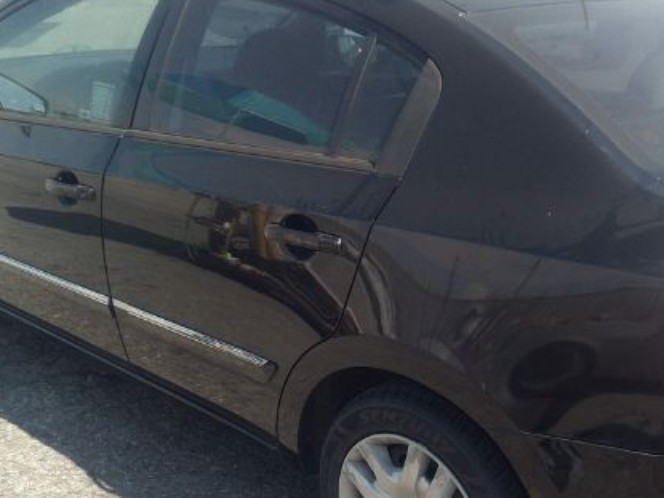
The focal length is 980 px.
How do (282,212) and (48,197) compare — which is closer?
(282,212)

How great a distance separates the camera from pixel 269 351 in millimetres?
2726

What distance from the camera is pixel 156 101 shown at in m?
3.11

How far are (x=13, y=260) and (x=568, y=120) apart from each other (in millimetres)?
2283

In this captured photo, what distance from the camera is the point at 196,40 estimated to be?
10.0 ft

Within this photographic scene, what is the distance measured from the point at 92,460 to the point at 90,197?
94cm

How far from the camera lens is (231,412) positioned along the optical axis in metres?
3.01

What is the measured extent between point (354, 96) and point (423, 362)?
75 cm

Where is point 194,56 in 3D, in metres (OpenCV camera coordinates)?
(-0.41, -0.57, 3.05)

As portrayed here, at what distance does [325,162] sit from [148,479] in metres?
1.40

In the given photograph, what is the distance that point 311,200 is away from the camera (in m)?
2.54

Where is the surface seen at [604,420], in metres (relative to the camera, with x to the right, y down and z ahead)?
(0.57, 0.36, 1.97)

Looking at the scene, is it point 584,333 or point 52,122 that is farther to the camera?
point 52,122

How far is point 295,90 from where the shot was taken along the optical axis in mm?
2747

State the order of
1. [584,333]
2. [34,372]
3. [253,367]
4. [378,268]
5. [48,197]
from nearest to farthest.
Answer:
[584,333] → [378,268] → [253,367] → [48,197] → [34,372]

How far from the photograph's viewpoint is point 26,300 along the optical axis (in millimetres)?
3756

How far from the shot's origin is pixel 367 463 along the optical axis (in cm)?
254

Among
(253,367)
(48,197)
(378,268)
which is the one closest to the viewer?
(378,268)

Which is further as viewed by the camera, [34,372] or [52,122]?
[34,372]

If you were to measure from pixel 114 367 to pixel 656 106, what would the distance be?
6.66ft

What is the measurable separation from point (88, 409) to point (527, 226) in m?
2.30

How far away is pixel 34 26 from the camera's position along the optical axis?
12.5 ft

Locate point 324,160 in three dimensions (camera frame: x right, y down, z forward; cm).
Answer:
(-2, -23, 257)
